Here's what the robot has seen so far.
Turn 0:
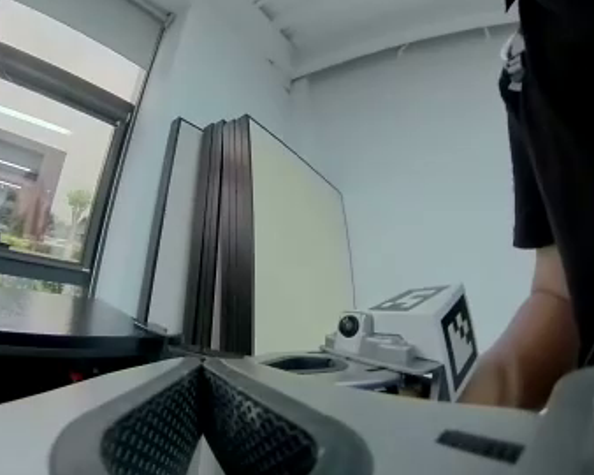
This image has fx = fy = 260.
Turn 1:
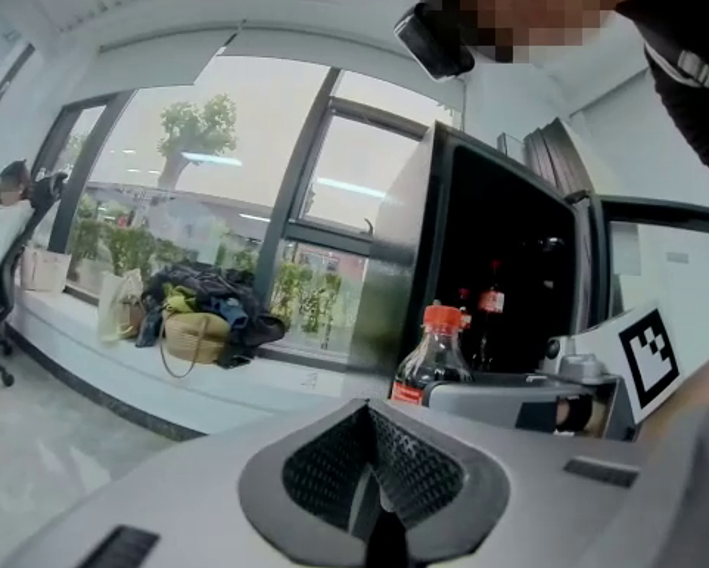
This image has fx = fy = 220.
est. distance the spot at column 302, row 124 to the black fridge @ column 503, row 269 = 123 centimeters
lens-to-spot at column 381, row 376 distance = 31 centimeters
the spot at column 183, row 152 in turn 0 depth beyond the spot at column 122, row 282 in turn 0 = 16 centimeters
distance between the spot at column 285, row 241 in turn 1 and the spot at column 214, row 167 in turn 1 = 65 centimeters
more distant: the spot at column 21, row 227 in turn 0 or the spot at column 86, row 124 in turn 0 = The spot at column 86, row 124 in turn 0
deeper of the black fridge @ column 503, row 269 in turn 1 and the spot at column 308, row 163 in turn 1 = The spot at column 308, row 163 in turn 1
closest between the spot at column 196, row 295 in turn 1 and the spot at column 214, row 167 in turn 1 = The spot at column 196, row 295 in turn 1
